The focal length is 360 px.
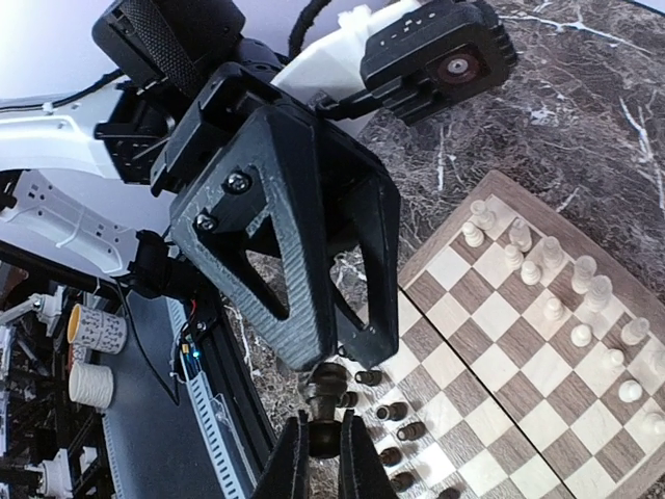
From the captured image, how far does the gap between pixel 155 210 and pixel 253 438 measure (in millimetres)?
511

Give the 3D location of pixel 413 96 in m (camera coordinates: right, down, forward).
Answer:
(0.032, -0.055, 0.117)

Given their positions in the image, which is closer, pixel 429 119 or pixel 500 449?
pixel 500 449

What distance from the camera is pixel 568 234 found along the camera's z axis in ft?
0.79

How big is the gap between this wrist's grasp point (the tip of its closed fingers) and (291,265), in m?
0.05

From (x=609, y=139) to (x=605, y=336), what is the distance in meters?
0.19

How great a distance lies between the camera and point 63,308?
1.05m

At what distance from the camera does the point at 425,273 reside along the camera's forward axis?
0.31 meters

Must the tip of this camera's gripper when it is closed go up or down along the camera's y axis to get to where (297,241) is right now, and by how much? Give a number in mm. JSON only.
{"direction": "up", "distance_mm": 54}

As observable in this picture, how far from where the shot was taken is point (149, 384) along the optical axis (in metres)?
0.57

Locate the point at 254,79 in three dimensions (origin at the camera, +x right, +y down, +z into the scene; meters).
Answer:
(-0.025, -0.062, 0.118)

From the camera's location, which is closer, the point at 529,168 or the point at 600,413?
the point at 600,413

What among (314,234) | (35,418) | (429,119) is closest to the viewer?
(314,234)

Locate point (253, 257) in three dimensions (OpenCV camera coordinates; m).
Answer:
(-0.100, 0.010, 0.506)

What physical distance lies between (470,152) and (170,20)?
318 millimetres

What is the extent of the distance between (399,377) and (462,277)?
0.10 m

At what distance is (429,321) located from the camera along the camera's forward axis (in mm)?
294

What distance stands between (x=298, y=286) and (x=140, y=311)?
698 millimetres

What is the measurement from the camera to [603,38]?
0.28m

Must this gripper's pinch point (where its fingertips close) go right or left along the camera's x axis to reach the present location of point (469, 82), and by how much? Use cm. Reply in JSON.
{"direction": "right", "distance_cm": 5.3}

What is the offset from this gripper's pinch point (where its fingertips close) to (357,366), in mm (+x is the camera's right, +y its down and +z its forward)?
(32, 56, 225)

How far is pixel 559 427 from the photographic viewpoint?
0.20 m

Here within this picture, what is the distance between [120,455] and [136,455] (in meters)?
0.09

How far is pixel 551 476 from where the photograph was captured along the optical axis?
186 millimetres

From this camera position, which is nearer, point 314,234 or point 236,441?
point 314,234

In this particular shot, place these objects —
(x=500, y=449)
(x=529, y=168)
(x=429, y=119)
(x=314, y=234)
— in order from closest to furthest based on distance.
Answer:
(x=314, y=234), (x=500, y=449), (x=529, y=168), (x=429, y=119)

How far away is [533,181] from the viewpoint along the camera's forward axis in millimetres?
298
